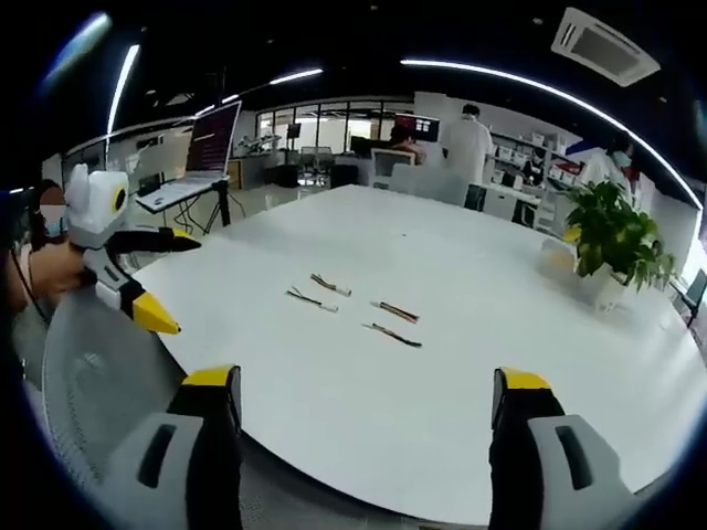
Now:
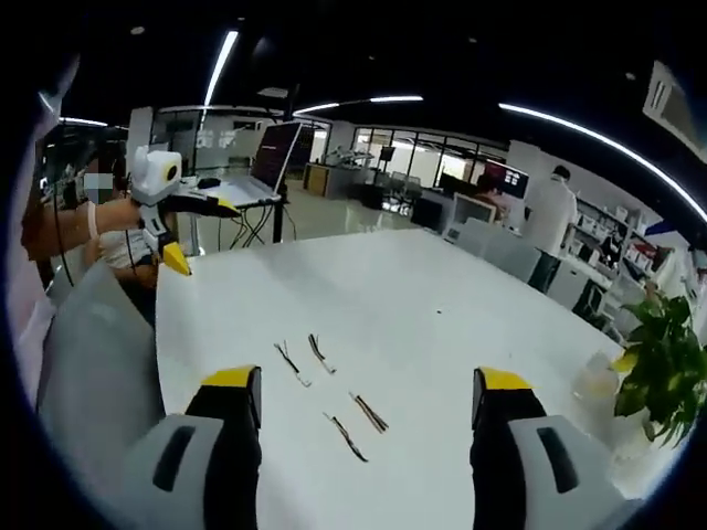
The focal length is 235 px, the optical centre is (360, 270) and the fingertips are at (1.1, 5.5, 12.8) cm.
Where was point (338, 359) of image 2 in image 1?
[346, 283]
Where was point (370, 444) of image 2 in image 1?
[413, 332]
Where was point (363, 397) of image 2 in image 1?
[386, 302]
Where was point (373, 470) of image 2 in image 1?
[430, 351]
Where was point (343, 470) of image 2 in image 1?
[399, 361]
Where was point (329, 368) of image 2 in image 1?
[345, 291]
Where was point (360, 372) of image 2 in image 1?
[370, 287]
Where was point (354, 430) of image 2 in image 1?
[393, 327]
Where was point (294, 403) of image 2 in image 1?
[329, 326]
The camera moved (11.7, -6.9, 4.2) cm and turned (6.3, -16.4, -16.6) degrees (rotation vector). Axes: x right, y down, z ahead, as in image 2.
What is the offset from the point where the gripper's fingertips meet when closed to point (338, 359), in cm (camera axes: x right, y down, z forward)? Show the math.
Match in image 1: (346, 283)
Lens distortion: small
Without the rotation = (346, 283) rotated by (-6.3, 16.4, 16.6) degrees = (406, 315)
Disparity in x = 406 - 338 = 68 px
Pixels from centre = 406 - 360 = 46 px
Depth = (focal length × move right - pixels from centre × move ahead) / disparity = (235 × 11.7 - 46 × 4.2) / 68 = (2749.5 - 193.2) / 68 = 2556.3 / 68 = 37.6 cm
Right of the camera ≈ -3.7 cm
Down from the camera ≈ 15.1 cm
Offset = (right, down, depth) - fingertips = (-3.7, 15.1, 37.6) - (1.1, 5.5, 12.8) = (-4.8, 9.6, 24.8) cm
Between the fingers? no
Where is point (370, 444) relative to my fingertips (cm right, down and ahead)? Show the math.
Match in image 1: (413, 332)
Lens distortion: noticeable, but triangulation still works here
Without the rotation = (413, 332) rotated by (-6.3, 16.4, 16.6) degrees = (466, 394)
Disparity in x = 466 - 370 = 96 px
Pixels from centre = 466 - 360 = 106 px
Depth = (focal length × move right - pixels from centre × move ahead) / disparity = (235 × 11.7 - 106 × 4.2) / 96 = (2749.5 - 445.2) / 96 = 2304.3 / 96 = 24.0 cm
Right of the camera ≈ 1.3 cm
Down from the camera ≈ 22.3 cm
Offset = (right, down, depth) - fingertips = (1.3, 22.3, 24.0) - (1.1, 5.5, 12.8) = (0.2, 16.8, 11.2) cm
Between the fingers? no
